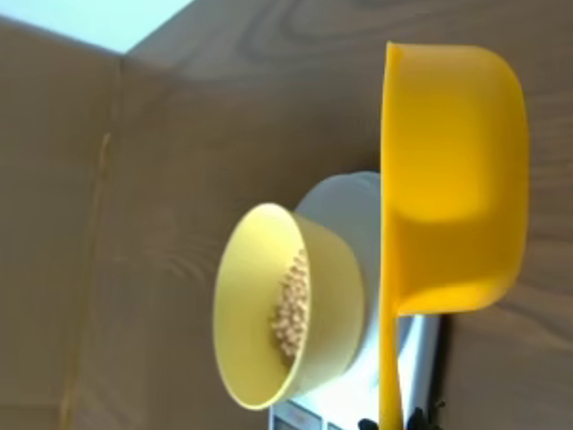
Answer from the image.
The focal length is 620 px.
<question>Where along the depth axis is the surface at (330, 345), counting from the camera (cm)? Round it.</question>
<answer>33 centimeters</answer>
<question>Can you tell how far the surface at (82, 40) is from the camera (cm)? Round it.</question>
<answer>109 centimeters</answer>
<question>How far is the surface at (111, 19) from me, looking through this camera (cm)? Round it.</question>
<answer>97 centimeters</answer>
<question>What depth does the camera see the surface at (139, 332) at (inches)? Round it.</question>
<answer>32 inches</answer>
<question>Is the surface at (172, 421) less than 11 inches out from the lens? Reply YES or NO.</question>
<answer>NO</answer>
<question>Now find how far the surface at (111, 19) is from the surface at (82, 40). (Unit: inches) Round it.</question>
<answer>5 inches</answer>
